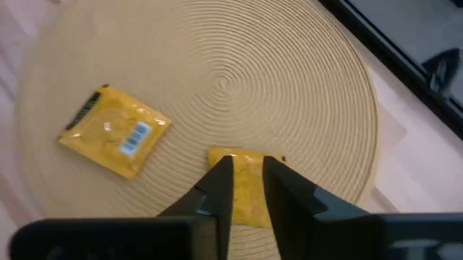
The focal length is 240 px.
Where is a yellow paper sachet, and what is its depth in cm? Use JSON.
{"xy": [114, 130], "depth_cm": 20.4}
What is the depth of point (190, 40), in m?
0.260
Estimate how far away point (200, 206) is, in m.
0.062
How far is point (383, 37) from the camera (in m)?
0.305
